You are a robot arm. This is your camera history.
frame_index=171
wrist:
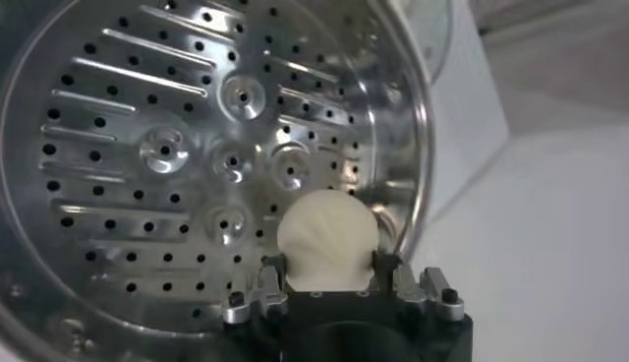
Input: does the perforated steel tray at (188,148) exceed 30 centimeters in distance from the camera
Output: no
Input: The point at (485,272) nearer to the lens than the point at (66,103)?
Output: no
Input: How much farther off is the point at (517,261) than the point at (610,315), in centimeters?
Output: Estimated 10.0 centimeters.
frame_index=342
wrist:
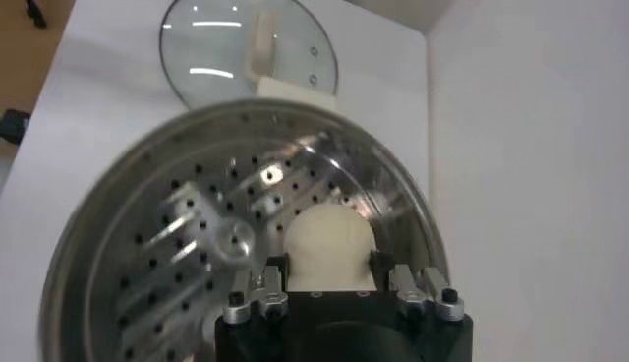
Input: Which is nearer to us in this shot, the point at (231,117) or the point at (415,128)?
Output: The point at (231,117) is the nearer one.
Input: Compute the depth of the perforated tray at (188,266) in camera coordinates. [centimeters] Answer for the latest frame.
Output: 27.9 centimeters or so.
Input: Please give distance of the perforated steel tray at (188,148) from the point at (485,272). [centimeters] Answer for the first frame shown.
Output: Looks like 42.0 centimeters.
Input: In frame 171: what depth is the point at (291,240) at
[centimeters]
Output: About 22.6 centimeters from the camera.
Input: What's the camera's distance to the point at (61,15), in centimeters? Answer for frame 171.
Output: 19.8 centimeters.
